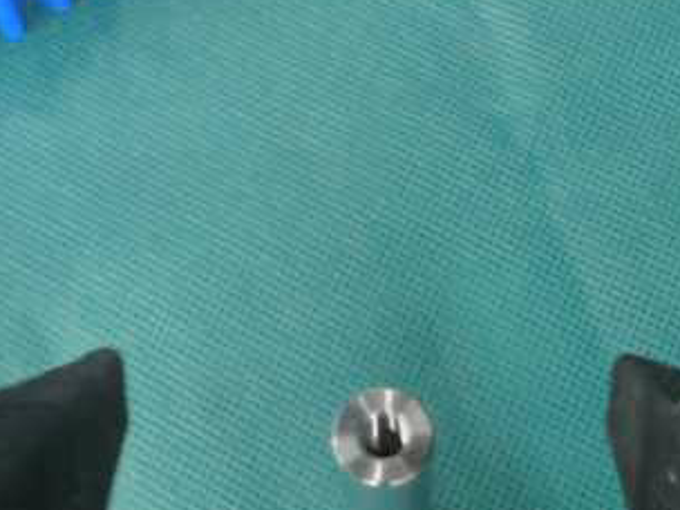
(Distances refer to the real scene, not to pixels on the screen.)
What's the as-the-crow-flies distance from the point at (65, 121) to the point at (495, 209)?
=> 0.072 m
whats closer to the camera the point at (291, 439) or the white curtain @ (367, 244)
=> can't see any white curtain
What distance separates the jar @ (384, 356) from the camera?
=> no jar visible
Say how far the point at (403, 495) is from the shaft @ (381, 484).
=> 0.005 m
